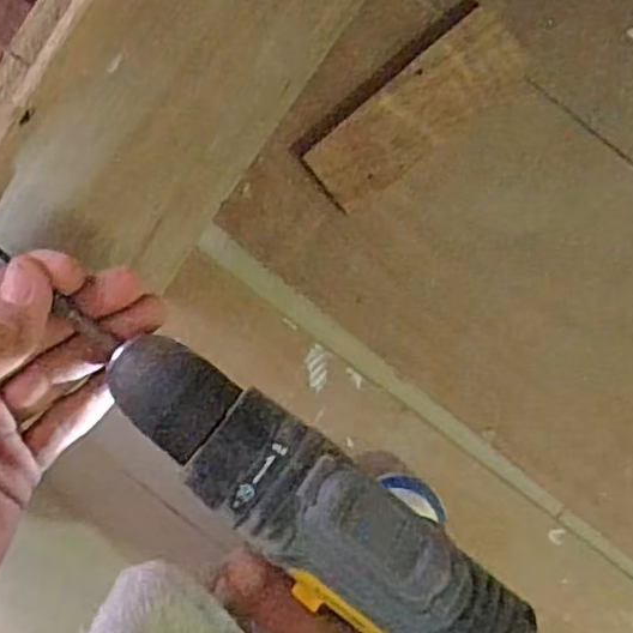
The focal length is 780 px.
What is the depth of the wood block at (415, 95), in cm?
87.9
